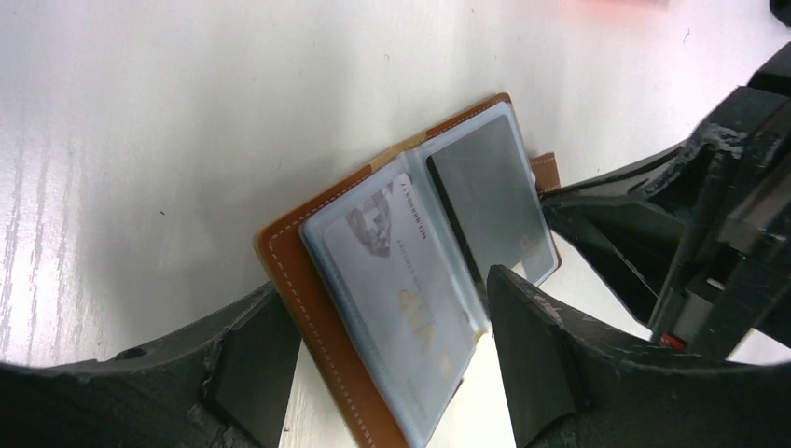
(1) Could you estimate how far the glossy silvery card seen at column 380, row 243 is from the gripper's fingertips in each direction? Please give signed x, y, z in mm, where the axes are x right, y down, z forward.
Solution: (-5, -13, -16)
